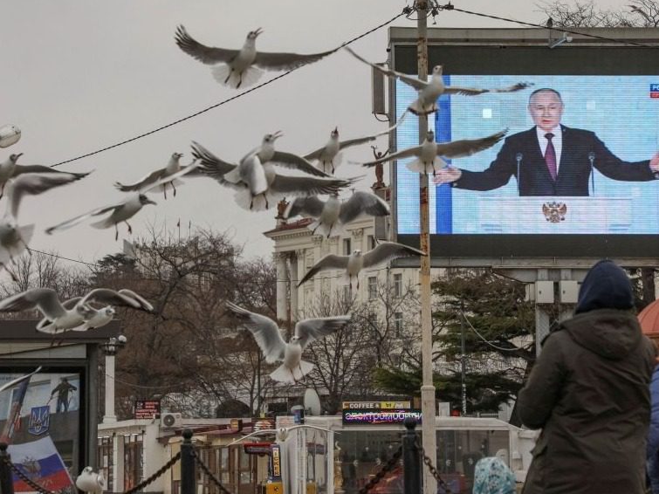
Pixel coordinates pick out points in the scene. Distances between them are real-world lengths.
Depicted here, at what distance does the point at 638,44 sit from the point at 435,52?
14.1ft

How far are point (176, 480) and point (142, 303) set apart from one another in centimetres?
5972

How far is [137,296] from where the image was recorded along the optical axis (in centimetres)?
1648

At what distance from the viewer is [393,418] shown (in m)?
56.3

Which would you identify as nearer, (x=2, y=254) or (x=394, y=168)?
(x=2, y=254)

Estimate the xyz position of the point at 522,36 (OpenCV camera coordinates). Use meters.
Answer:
(3.74, -4.09, 50.69)

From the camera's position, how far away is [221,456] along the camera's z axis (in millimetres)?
73949

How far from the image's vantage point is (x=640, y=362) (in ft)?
42.0

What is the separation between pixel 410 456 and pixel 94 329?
31.7 ft

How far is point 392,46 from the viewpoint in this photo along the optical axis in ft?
164

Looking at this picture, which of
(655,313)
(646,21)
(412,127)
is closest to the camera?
(412,127)

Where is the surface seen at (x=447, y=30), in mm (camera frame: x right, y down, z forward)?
(2256, -4136, 50083)

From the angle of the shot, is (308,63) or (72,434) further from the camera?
(72,434)

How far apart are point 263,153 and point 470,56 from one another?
34.6 m

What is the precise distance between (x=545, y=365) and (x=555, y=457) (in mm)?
472

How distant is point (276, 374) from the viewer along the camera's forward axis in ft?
57.3

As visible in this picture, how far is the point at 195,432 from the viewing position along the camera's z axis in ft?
260

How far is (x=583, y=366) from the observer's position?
1254cm

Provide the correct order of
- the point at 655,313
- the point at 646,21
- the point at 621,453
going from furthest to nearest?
1. the point at 646,21
2. the point at 655,313
3. the point at 621,453

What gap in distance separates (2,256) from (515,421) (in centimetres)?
5129

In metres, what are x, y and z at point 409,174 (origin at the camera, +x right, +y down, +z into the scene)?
(1.48, -1.34, 48.11)

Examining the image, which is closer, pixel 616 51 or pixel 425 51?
pixel 425 51

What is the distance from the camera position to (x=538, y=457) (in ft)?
42.4
